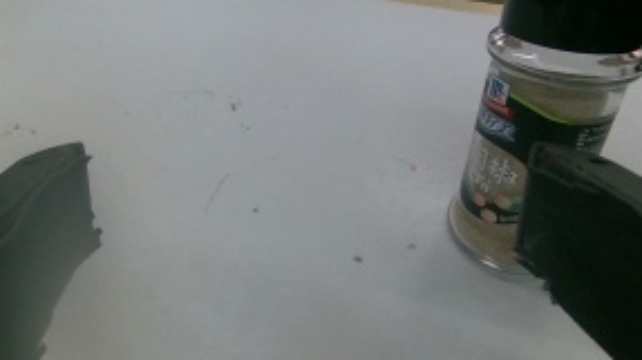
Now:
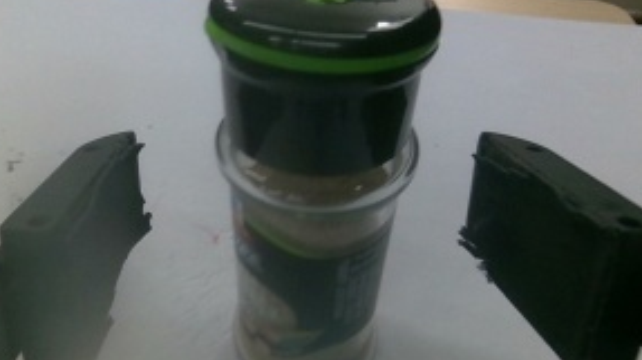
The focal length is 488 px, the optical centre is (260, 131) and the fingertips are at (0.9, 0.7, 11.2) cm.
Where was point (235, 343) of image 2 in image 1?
[450, 228]
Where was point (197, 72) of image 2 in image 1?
[362, 56]
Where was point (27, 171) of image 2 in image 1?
[248, 111]
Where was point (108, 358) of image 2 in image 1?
[346, 232]
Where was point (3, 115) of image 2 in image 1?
[216, 73]
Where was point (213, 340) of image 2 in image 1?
[428, 229]
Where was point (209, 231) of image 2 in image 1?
[407, 163]
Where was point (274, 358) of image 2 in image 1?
[496, 226]
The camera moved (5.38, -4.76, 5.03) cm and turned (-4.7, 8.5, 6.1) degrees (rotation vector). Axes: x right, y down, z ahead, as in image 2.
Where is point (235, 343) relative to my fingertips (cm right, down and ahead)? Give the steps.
Same point in image 1: (450, 228)
Lens distortion: small
With the camera's turn undone = (450, 228) rotated by (4.7, -8.5, -6.1) degrees = (376, 168)
Parallax in y = 168 − 343 = -175 px
Pixels from centre = 168 − 131 = 37 px
Depth = (focal length × move down − pixels from centre × move ahead) ÷ parallax = (488 × (-4.76) − 37 × 5.03) ÷ (-175) = (-2322.88 − 186.11) ÷ (-175) = -2508.99 ÷ (-175) = 14.3 cm
Right of the camera = (x − centre x) × depth ÷ focal length = (235 − 260) × 14.3 ÷ 488 = -0.7 cm
Down from the camera = (y − centre y) × depth ÷ focal length = (343 − 131) × 14.3 ÷ 488 = 6.2 cm
Offset = (right, down, depth) − fingertips = (-0.7, 6.2, 14.3) − (0.9, 0.7, 11.2) = (-1.6, 5.5, 3.1) cm
If I closed now, would that point be between the fingertips? no
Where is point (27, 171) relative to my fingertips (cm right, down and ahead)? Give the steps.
Same point in image 1: (248, 111)
Lens distortion: small
With the camera's turn undone = (248, 111) rotated by (4.7, -8.5, -6.1) degrees = (170, 75)
Parallax in x = 170 − 27 = 143 px
Pixels from centre = 170 − 260 = -90 px
Depth = (focal length × move right − pixels from centre × move ahead) ÷ parallax = (488 × 5.38 − (-90) × 5.03) ÷ 143 = (2625.44 − (-452.7)) ÷ 143 = 3078.14 ÷ 143 = 21.5 cm
Right of the camera = (x − centre x) × depth ÷ focal length = (27 − 260) × 21.5 ÷ 488 = -10.3 cm
Down from the camera = (y − centre y) × depth ÷ focal length = (171 − 131) × 21.5 ÷ 488 = 1.8 cm
Offset = (right, down, depth) − fingertips = (-10.3, 1.8, 21.5) − (0.9, 0.7, 11.2) = (-11.2, 1.1, 10.3) cm
If I closed now, would that point be between the fingertips? no
